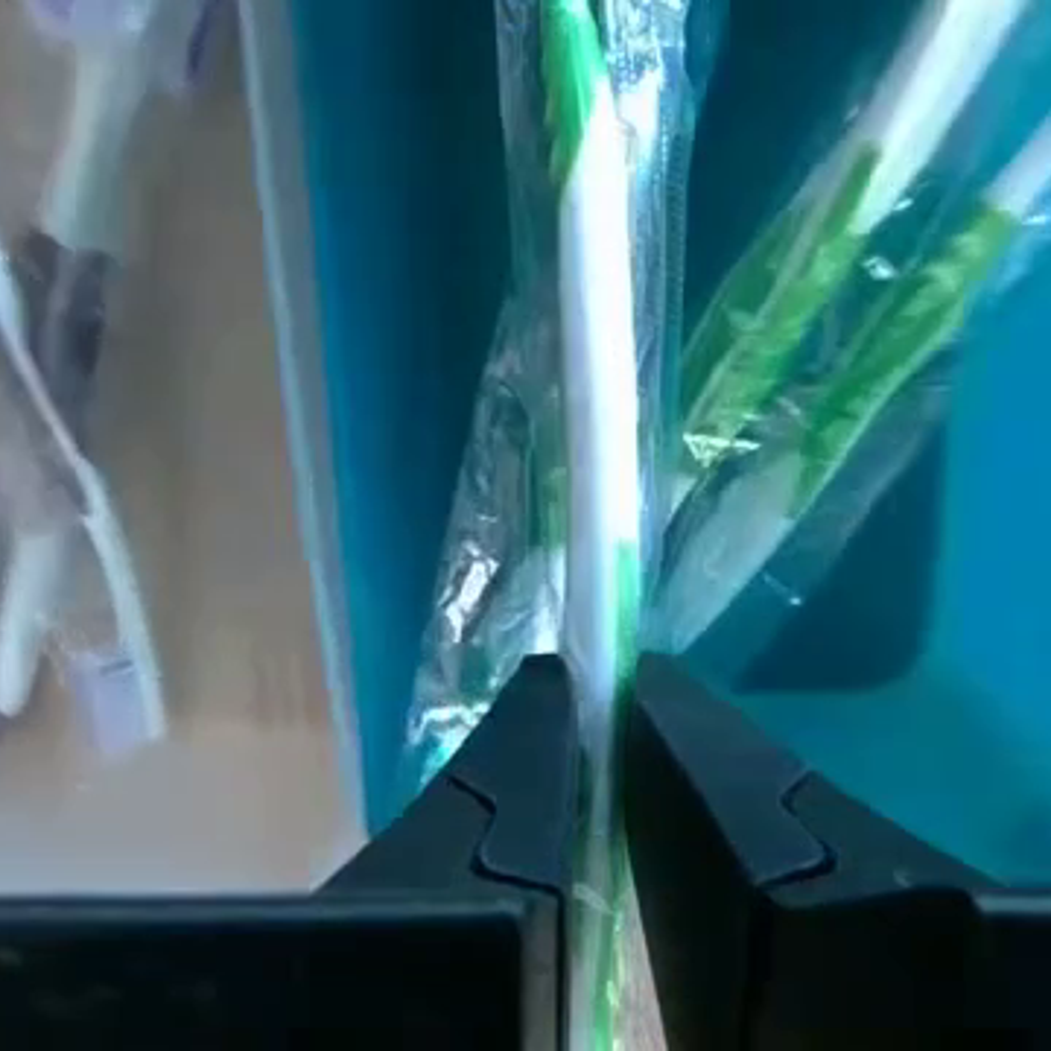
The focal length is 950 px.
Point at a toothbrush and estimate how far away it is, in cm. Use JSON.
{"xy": [792, 272], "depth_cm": 14.7}
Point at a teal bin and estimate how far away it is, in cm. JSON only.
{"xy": [959, 675], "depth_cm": 20.2}
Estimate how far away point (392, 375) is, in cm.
16.2
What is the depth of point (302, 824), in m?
0.231
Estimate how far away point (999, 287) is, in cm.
14.1
